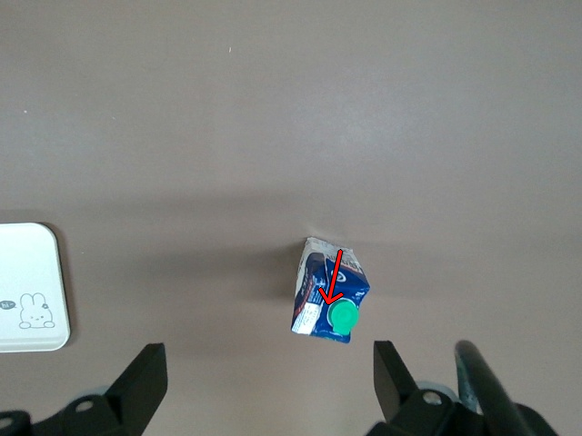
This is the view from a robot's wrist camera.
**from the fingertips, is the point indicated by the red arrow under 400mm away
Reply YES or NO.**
YES

